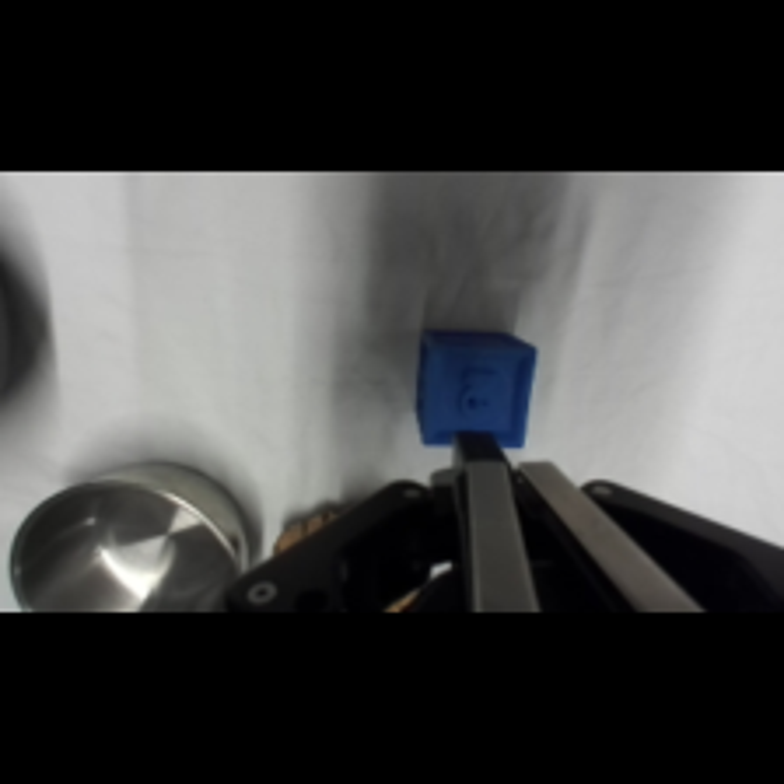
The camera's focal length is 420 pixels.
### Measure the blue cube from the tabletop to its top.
Approx. 0.051 m

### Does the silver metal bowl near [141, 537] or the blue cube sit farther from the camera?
The silver metal bowl

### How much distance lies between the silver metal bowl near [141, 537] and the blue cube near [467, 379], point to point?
Approx. 0.249 m

